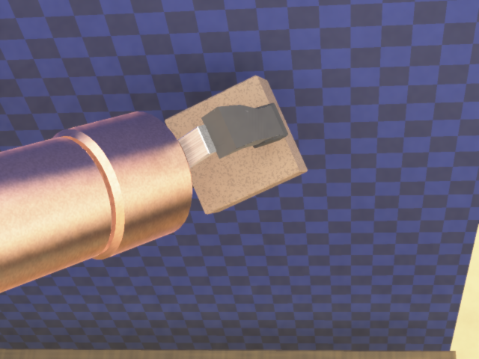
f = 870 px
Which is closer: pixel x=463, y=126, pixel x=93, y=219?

pixel x=93, y=219

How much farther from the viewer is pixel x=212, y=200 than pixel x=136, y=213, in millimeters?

83mm

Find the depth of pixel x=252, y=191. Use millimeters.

518mm

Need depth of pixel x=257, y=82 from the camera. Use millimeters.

516mm

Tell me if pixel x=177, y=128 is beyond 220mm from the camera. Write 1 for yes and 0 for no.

1

